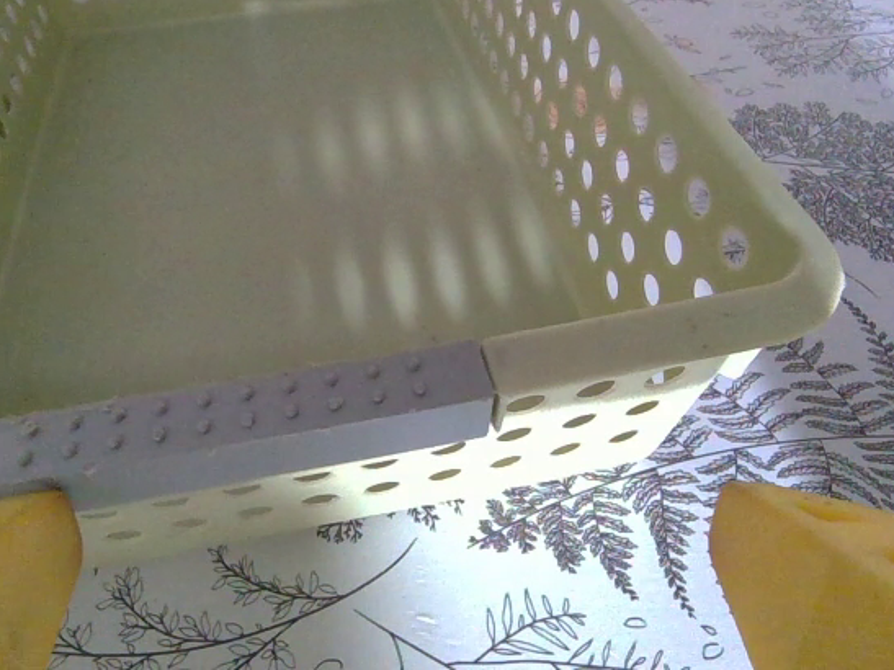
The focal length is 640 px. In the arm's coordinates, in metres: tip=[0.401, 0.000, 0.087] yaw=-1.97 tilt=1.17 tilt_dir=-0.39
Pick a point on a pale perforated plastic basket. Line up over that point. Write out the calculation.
Pale perforated plastic basket: pixel (366, 129)
Spot straight below the gripper: (405, 639)
Offset right in the picture ~ -0.009 m
Offset up in the picture ~ 0.185 m
Picture right, in the arm's axes = (cos(yaw), sin(yaw)) = (cos(-1.97), sin(-1.97)) = (-0.389, -0.921)
Picture up, in the arm's axes = (-sin(yaw), cos(yaw)) = (0.921, -0.389)
Move = offset right * picture right + offset up * picture up = -0.009 * (-0.389, -0.921) + 0.185 * (0.921, -0.389) = (0.174, -0.064) m
Target = tip + move = (0.401, 0.000) + (0.174, -0.064) = (0.575, -0.064) m
Length of the move = sqrt(0.174**2 + (-0.064)**2) = 0.185 m
Already lined up (within 0.02 m)? 0.185 >= 0.02, so no
